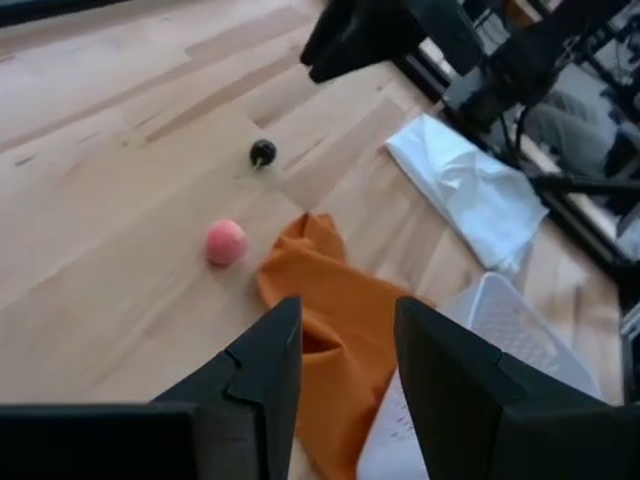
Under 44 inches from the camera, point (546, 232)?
Yes
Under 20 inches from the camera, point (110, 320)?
Yes
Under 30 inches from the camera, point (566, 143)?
No
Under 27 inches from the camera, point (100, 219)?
Yes
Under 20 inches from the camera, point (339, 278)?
Yes
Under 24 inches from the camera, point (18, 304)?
Yes
